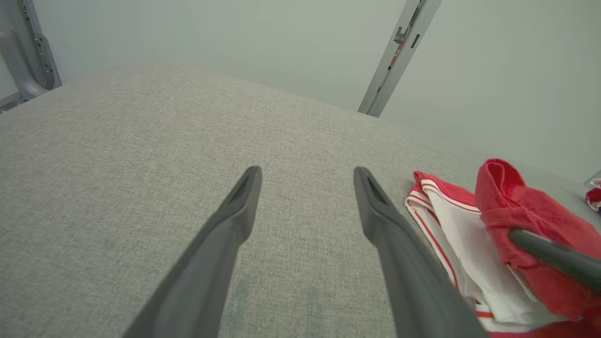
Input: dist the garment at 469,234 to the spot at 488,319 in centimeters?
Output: around 7.5 cm
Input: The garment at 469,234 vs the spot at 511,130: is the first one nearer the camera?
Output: yep
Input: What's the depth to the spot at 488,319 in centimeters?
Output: around 15.0 cm
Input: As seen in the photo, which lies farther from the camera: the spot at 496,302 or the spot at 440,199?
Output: the spot at 440,199
